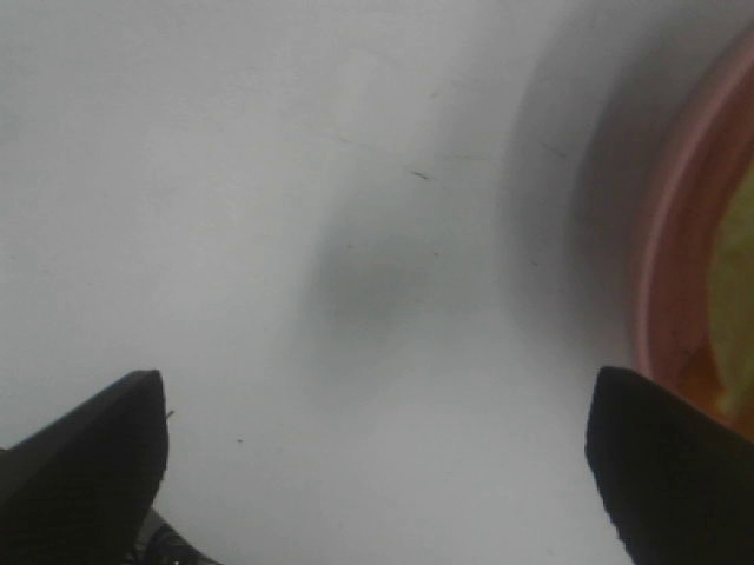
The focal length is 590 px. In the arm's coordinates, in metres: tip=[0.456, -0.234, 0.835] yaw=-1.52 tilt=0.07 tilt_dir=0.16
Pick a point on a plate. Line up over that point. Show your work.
Plate: pixel (660, 271)
Going straight down, the gripper lands at: (373, 280)
Offset right in the picture ≈ 0.090 m
Offset up in the picture ≈ 0.009 m
Picture right, in the arm's axes = (cos(yaw), sin(yaw)) = (cos(-1.52), sin(-1.52)) = (0.051, -0.999)
Picture up, in the arm's axes = (-sin(yaw), cos(yaw)) = (0.999, 0.051)
Move = offset right × picture right + offset up × picture up = 0.090 × (0.051, -0.999) + 0.009 × (0.999, 0.051) = (0.014, -0.089) m
Target = tip + move = (0.456, -0.234) + (0.014, -0.089) = (0.470, -0.323) m
Length of the move = √(0.014² + (-0.089)²) = 0.090 m
Lined up to begin with (within 0.02 m)? 0.090 ≥ 0.02, so no
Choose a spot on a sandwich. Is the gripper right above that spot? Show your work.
Sandwich: pixel (733, 276)
Going straight down, the gripper lands at: (373, 280)
Offset right in the picture ≈ 0.106 m
Offset up in the picture ≈ 0.011 m
Picture right, in the arm's axes = (cos(yaw), sin(yaw)) = (cos(-1.52), sin(-1.52)) = (0.051, -0.999)
Picture up, in the arm's axes = (-sin(yaw), cos(yaw)) = (0.999, 0.051)
Move = offset right × picture right + offset up × picture up = 0.106 × (0.051, -0.999) + 0.011 × (0.999, 0.051) = (0.016, -0.105) m
Target = tip + move = (0.456, -0.234) + (0.016, -0.105) = (0.472, -0.339) m
Length of the move = √(0.016² + (-0.105)²) = 0.106 m
Lined up (within 0.02 m)? 0.106 ≥ 0.02, so no
